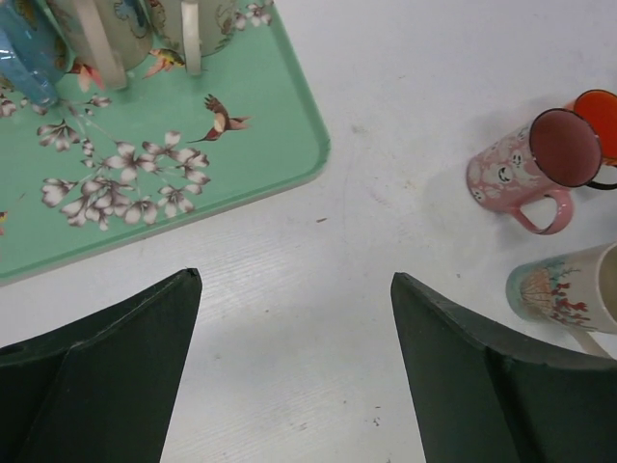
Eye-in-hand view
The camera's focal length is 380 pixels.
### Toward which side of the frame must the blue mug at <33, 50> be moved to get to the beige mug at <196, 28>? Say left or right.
right

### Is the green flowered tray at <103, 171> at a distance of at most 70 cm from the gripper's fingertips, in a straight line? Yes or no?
yes

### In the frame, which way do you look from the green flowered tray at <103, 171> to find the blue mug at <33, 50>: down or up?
up

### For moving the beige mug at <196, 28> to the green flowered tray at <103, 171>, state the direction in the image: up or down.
down

